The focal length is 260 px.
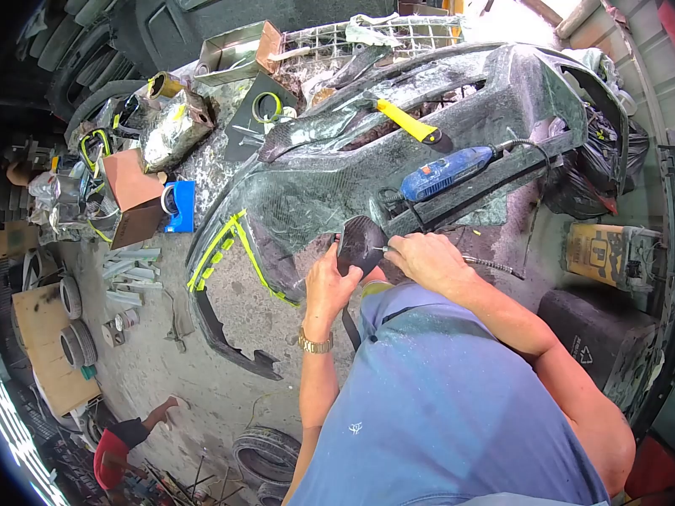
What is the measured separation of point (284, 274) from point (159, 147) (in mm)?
586

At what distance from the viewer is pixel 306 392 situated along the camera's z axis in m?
0.38

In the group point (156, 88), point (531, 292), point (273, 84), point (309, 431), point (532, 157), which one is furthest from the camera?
point (531, 292)

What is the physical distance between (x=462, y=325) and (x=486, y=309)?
2.50 inches

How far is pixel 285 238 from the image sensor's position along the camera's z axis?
0.56 m

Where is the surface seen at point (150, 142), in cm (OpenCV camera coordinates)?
(-60.9, -35.0, 61.6)

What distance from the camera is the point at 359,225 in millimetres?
427

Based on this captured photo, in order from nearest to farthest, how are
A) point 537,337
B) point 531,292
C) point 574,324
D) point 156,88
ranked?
point 537,337
point 156,88
point 574,324
point 531,292

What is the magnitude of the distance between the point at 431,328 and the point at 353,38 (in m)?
0.75

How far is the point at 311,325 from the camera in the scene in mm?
384

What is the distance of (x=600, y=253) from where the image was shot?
0.81 meters

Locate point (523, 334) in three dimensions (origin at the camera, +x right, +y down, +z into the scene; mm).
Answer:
(265, 119, 290)

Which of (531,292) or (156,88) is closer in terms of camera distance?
(156,88)

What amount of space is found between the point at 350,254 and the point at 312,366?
0.19 m

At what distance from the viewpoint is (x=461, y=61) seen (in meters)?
0.40

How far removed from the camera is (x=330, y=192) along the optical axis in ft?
1.51

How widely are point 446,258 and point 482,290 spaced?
0.07m

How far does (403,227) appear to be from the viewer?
48.6 cm

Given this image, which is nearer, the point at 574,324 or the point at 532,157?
the point at 532,157

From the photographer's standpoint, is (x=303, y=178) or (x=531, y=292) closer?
(x=303, y=178)

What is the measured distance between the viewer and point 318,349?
1.244 ft

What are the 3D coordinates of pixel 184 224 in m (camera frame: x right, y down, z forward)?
(-0.479, -0.089, 0.707)

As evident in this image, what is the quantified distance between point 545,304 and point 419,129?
59.29 inches
